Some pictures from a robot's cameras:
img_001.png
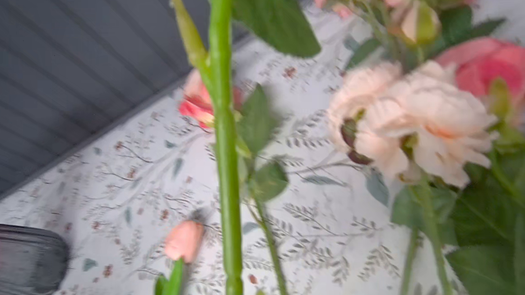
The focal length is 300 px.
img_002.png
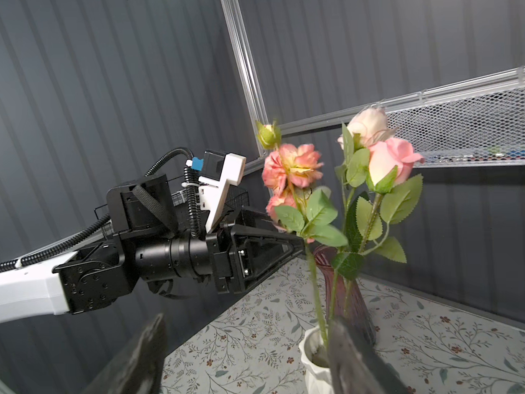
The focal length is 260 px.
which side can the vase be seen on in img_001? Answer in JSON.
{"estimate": "left"}
